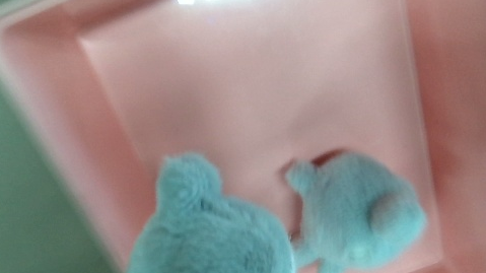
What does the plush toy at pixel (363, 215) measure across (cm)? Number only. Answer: 8.6
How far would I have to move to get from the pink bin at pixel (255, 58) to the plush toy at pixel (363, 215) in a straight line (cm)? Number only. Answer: 13.2
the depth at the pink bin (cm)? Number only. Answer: 27.7
